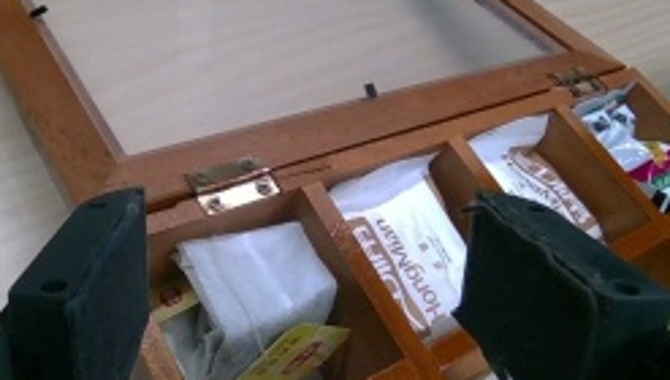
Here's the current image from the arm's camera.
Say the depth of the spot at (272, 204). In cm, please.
17
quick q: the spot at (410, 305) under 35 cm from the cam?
yep
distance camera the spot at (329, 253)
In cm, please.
17
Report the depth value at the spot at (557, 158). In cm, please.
25
